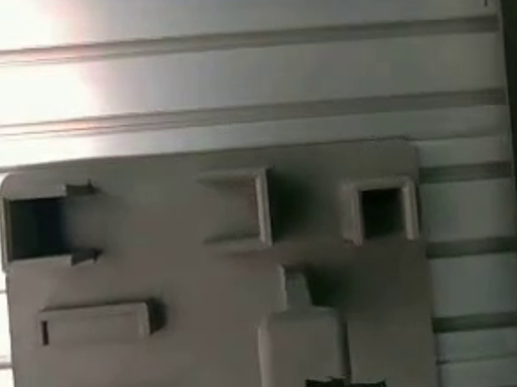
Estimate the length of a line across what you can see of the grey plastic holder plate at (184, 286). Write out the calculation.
Physical span ~ 21.6 cm
Edges: (12, 347), (430, 311)
Span in pixels = sqrt((430 - 12)**2 + (347 - 311)**2) = 420 px
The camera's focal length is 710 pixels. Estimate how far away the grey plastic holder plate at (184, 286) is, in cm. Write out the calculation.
Depth = focal length * physical span / span in pixels = 710 * 21.6 / 420 = 36.5 cm
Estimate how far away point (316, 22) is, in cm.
37.8
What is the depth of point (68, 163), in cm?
37.1
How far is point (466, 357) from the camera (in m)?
0.37
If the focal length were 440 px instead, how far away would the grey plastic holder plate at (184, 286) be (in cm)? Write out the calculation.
Depth = focal length * physical span / span in pixels = 440 * 21.6 / 420 = 22.6 cm
